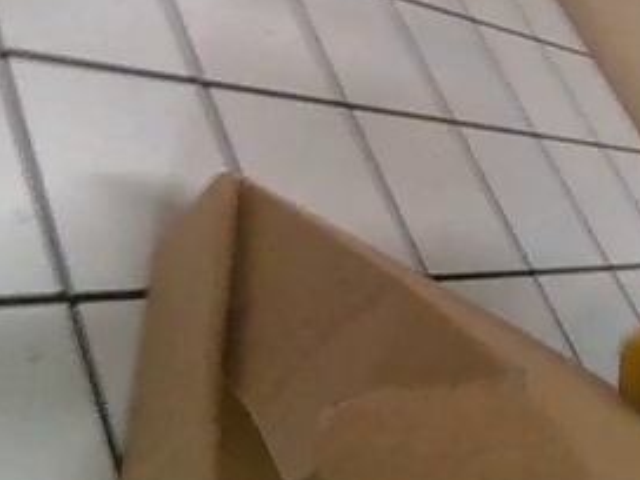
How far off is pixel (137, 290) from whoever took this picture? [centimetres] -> Looks like 31.9 centimetres.
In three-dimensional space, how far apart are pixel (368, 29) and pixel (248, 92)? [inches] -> It's about 5.7 inches.
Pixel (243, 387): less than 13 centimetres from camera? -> no
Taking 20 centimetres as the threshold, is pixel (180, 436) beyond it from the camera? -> yes
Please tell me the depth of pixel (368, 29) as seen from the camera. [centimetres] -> It's about 54.2 centimetres away.
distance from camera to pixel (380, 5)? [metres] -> Estimated at 0.570 metres.
